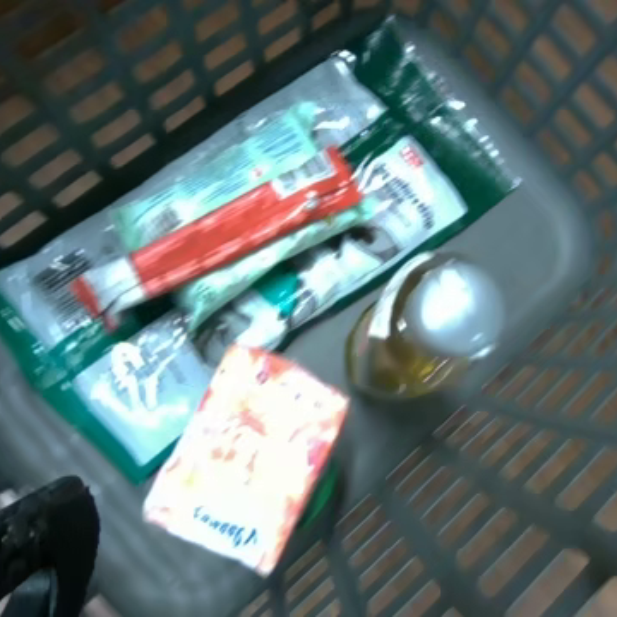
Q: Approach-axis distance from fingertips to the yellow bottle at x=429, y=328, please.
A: 8.9 centimeters or so.
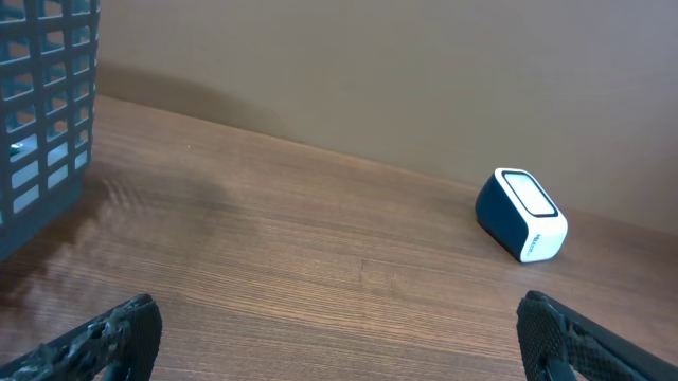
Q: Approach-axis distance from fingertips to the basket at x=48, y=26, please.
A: 18.4 centimeters or so.
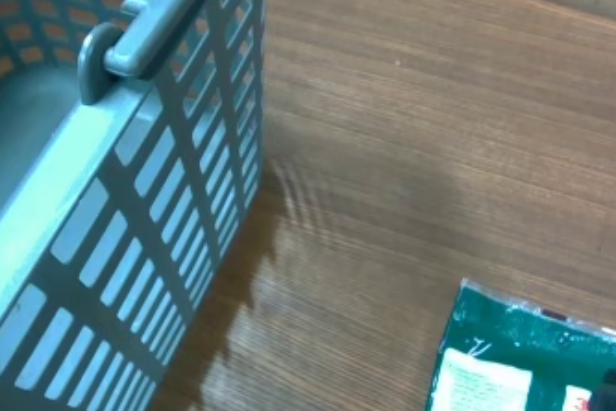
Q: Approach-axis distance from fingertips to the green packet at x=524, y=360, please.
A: 21.3 centimeters or so.
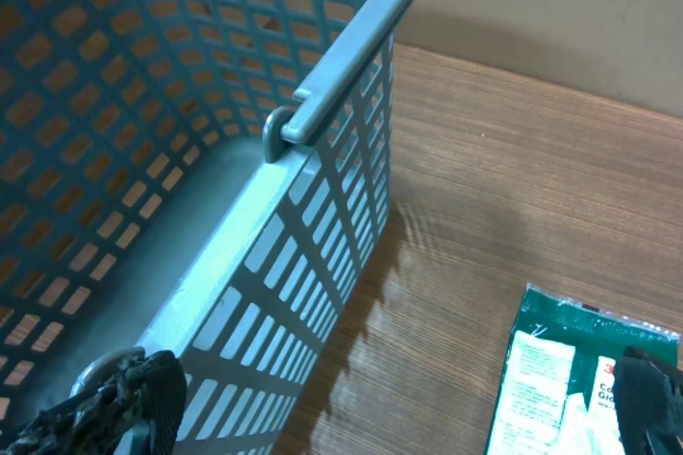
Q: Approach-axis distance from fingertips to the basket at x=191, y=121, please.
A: 37.3 centimeters or so.
